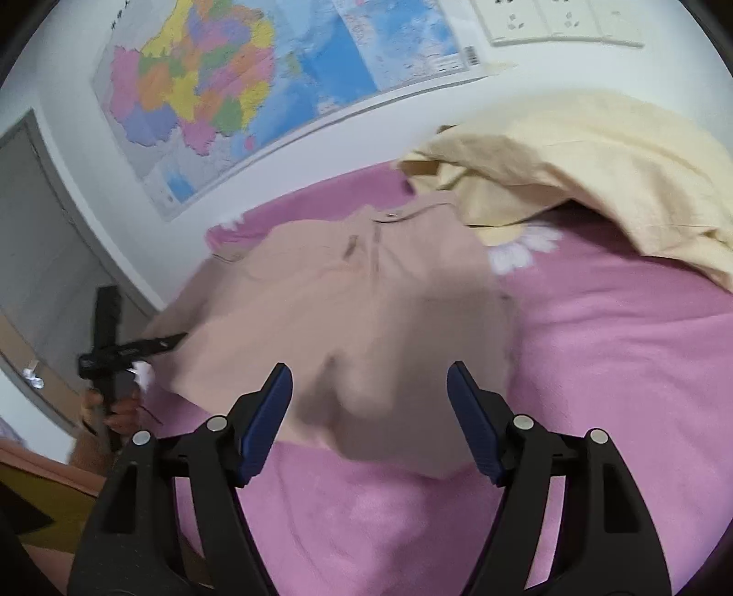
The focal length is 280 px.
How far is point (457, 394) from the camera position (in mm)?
99

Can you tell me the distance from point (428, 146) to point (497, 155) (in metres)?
0.11

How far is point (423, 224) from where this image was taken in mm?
248

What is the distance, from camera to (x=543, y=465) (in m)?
0.05

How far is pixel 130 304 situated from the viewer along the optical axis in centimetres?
110.0

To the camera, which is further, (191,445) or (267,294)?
(267,294)

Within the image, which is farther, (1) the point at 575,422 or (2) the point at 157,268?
(2) the point at 157,268

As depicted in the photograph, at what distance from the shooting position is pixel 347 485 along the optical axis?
0.15m

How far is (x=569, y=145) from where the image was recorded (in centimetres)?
14.0

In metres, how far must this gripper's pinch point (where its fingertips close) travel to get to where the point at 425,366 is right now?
0.05

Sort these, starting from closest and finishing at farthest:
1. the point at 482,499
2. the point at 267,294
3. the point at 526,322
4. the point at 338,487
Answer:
the point at 482,499
the point at 338,487
the point at 526,322
the point at 267,294

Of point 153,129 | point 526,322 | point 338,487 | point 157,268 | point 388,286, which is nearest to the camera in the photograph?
point 338,487

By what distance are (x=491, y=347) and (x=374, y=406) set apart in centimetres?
7.7

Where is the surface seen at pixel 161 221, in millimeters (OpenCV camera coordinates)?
(-698, -253, 741)

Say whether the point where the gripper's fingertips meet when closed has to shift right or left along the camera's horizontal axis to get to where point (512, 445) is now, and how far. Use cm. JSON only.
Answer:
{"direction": "right", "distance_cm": 4.0}

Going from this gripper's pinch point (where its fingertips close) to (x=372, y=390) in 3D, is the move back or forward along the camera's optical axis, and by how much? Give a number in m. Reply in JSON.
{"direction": "forward", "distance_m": 0.040}

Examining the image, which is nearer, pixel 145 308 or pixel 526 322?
pixel 526 322

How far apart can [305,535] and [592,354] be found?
21.6 centimetres

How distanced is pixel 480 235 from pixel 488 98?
0.22m

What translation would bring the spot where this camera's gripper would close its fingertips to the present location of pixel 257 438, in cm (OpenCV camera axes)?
(-3.5, 0.7, -5.6)

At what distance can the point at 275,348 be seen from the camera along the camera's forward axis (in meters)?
0.23

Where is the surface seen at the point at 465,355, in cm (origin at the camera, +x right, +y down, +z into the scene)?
(5.5, 3.4, 15.1)

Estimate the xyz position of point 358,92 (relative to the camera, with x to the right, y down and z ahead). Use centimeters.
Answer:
(-1.3, -30.4, 34.1)

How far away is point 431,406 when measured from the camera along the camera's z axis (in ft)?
0.48

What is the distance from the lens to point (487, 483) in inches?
4.60

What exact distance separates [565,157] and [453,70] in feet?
0.82

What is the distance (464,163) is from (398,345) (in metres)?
0.19
